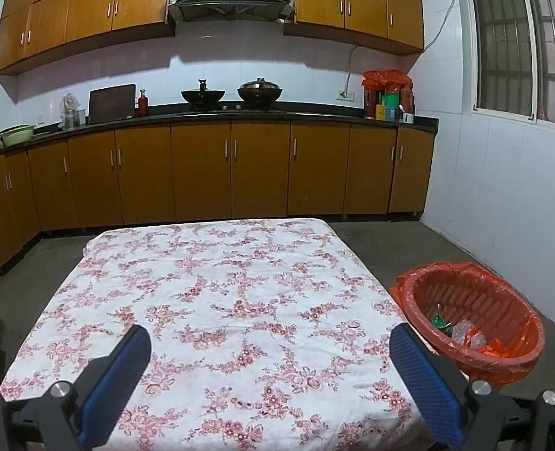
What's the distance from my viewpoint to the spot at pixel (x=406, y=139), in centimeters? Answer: 195.3
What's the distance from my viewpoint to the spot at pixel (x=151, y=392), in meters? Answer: 0.242
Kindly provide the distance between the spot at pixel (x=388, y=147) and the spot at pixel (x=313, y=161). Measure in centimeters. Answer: 58.3
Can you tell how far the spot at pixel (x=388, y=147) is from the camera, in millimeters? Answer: 1959
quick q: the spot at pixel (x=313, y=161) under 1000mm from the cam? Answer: No
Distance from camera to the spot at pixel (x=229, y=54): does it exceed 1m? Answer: Yes
